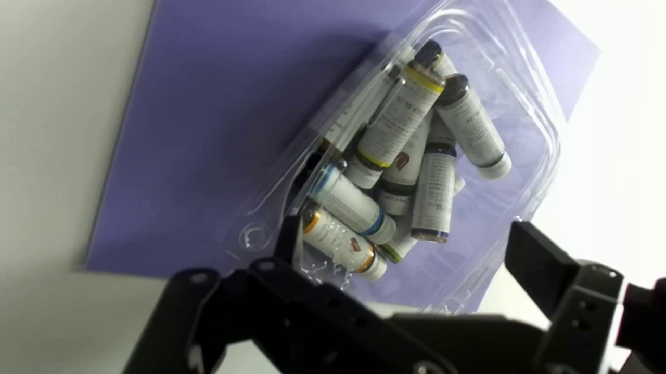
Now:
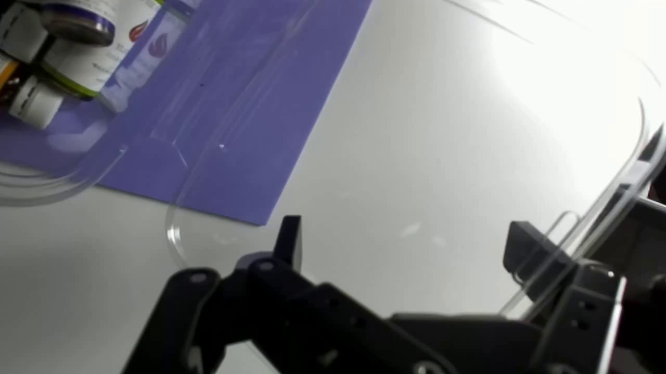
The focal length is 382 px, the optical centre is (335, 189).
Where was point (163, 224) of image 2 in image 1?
hidden
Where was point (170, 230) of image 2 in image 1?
hidden
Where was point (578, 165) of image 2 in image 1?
out of view
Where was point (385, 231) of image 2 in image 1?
hidden
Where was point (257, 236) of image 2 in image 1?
hidden
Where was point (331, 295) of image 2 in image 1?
on the gripper
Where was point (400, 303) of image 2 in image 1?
hidden
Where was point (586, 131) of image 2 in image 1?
out of view
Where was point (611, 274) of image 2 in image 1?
on the gripper
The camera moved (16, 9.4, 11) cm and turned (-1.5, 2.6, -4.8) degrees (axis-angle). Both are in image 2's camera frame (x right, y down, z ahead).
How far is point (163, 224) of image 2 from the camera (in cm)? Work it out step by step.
In image 1: hidden, so can't triangulate
Depth ≈ 23.9 cm
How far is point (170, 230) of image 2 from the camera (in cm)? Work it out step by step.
In image 1: hidden, so can't triangulate
Depth ≈ 24.3 cm
